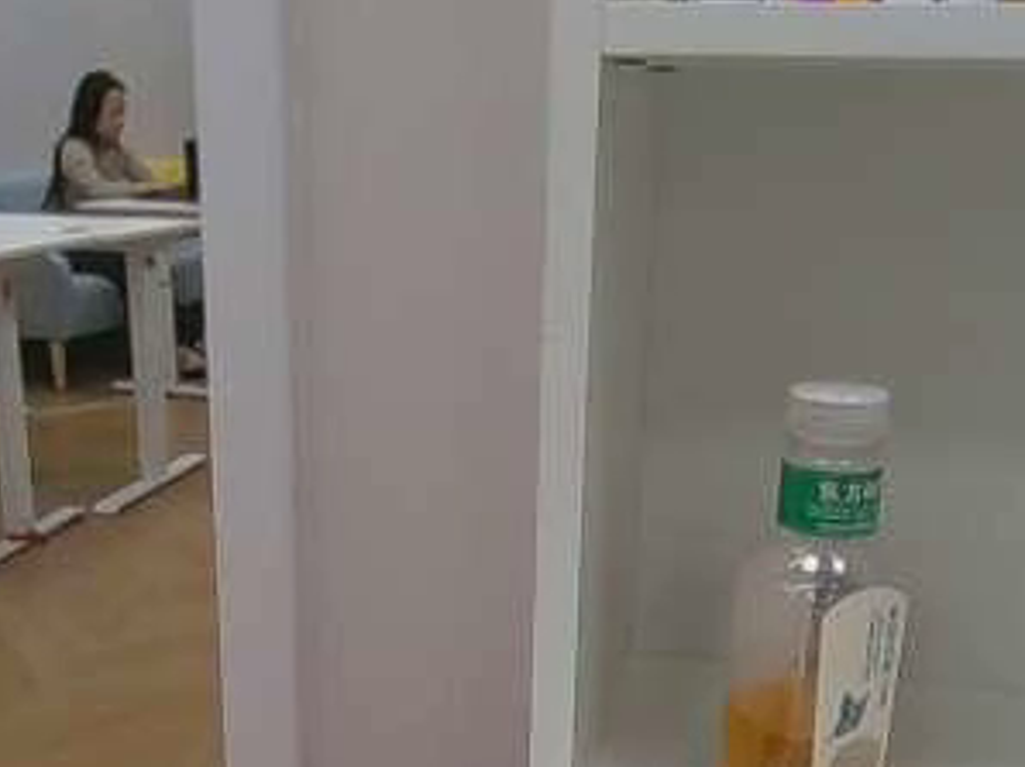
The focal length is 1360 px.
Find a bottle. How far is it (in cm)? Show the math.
Pixel: (816, 634)
Endpoints: (732, 618), (904, 634)
Apparent span = √((904 - 732)² + (634 - 618)²) = 173 px
Physical span ≈ 6.9 cm
Depth = focal length × physical span / apparent span = 1360 × 6.9 / 173 = 54.2 cm
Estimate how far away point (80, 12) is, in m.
5.59
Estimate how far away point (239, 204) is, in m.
0.78
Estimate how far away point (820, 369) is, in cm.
72.4
